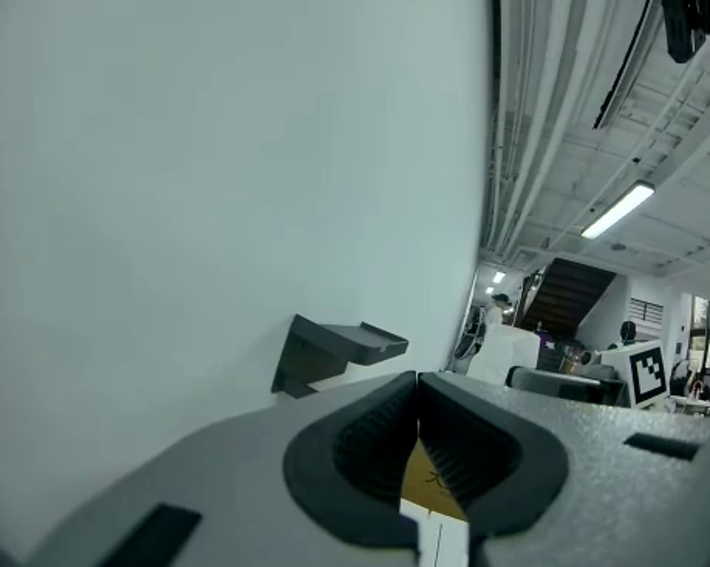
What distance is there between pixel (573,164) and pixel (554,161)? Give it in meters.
About 0.193m.

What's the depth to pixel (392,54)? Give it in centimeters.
About 24.0cm.

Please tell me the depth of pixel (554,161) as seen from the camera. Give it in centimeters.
About 153.9cm.

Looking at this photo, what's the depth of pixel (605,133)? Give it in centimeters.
About 95.0cm.

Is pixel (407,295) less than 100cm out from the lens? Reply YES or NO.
YES.

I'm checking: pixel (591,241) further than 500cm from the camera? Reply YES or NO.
NO.

